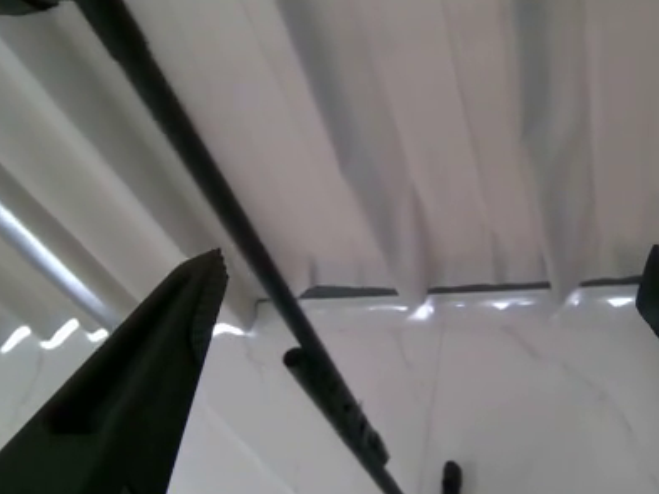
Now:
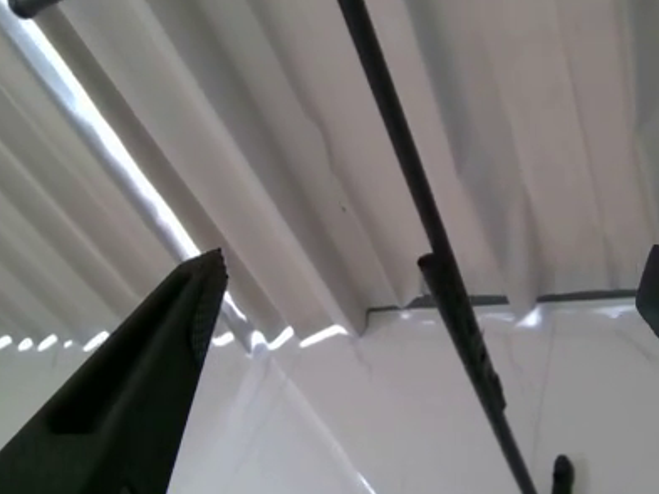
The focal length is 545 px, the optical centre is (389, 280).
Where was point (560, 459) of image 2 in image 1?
[449, 465]
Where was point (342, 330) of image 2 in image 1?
[229, 325]
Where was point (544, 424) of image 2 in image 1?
[435, 425]
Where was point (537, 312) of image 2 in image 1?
[428, 304]
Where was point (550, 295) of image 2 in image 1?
[440, 287]
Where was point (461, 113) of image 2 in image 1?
[343, 110]
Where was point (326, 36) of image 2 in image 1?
[182, 20]
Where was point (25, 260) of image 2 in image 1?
out of view
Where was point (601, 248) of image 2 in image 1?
[488, 243]
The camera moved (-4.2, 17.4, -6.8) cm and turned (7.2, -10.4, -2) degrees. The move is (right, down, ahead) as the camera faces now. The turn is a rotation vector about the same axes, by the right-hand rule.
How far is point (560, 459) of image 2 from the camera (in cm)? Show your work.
In image 1: (449, 465)
Lens distortion: small
Without the rotation = (449, 465) rotated by (-7.2, 10.4, 2) degrees = (550, 558)
Parallax in y = 558 − 459 = 99 px
Pixels from centre = 558 − 280 = 278 px
Depth = (focal length × move down − pixels from centre × move ahead) ÷ parallax = (545 × 17.4 − 278 × (-6.8)) ÷ 99 = (9483 − (-1890.4)) ÷ 99 = 11373.4 ÷ 99 = 114.9 cm
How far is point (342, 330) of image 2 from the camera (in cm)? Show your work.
In image 1: (229, 325)
Lens distortion: small
Without the rotation = (229, 325) rotated by (-7.2, 10.4, 2) degrees = (328, 388)
Parallax in y = 388 − 330 = 58 px
Pixels from centre = 388 − 280 = 108 px
Depth = (focal length × move down − pixels from centre × move ahead) ÷ parallax = (545 × 17.4 − 108 × (-6.8)) ÷ 58 = (9483 − (-734.4)) ÷ 58 = 10217.4 ÷ 58 = 176.2 cm
